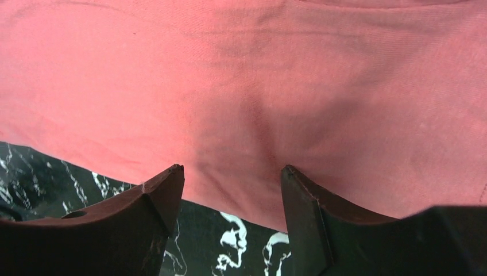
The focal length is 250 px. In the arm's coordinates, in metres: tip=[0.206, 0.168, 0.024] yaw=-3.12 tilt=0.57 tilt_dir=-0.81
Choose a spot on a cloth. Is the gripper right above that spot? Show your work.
Cloth: at (232, 88)
Where the gripper would land: (240, 158)
Error right in the picture ≈ -0.005 m
Error up in the picture ≈ 0.045 m
Picture right, in the arm's axes = (cos(yaw), sin(yaw)) = (cos(-3.12), sin(-3.12)) = (-1.000, -0.022)
Picture up, in the arm's axes = (-sin(yaw), cos(yaw)) = (0.022, -1.000)
Move = error right * picture right + error up * picture up = -0.005 * (-1.000, -0.022) + 0.045 * (0.022, -1.000) = (0.006, -0.045) m
Target = tip + move = (0.206, 0.168) + (0.006, -0.045) = (0.212, 0.123) m
Distance to move = sqrt(0.006^2 + (-0.045)^2) = 0.045 m
Lined up (within 0.02 m)? 0.045 >= 0.02, so no
